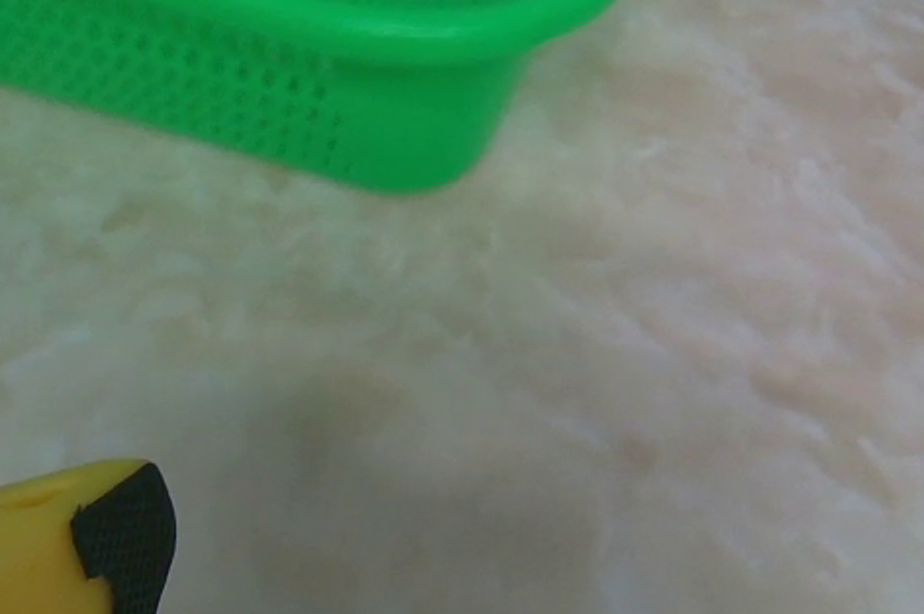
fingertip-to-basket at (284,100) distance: 156 mm
